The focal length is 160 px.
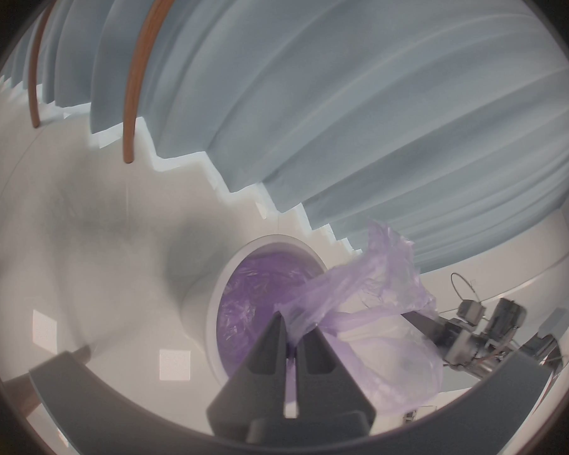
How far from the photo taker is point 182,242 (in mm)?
340

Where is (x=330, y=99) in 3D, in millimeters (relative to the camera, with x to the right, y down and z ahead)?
(77, -218, 226)

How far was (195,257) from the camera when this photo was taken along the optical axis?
0.353 meters

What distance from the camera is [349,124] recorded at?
0.324 m

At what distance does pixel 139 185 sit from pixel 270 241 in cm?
35.8

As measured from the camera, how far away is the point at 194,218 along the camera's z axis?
380mm

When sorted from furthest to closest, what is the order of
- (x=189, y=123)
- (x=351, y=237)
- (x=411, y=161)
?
(x=351, y=237)
(x=411, y=161)
(x=189, y=123)

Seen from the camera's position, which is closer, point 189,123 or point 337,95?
point 337,95

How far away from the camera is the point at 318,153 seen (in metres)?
0.399

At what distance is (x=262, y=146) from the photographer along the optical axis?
33.3 centimetres

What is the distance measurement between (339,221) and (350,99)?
55.1 cm

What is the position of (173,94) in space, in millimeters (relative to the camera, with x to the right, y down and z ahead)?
(-207, -245, 210)

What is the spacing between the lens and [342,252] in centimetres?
85.3

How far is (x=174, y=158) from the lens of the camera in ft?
1.169

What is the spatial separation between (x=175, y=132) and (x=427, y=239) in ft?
4.189

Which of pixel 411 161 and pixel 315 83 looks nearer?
pixel 315 83

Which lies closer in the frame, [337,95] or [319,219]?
[337,95]

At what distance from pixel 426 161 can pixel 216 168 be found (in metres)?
0.606

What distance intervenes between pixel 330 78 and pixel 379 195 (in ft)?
1.246

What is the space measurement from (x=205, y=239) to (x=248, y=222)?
15.0cm

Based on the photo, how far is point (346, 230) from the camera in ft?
2.459

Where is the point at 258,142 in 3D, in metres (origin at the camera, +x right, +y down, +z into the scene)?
(-0.058, -0.188, 0.334)

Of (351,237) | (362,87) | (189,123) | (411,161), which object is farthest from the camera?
(351,237)
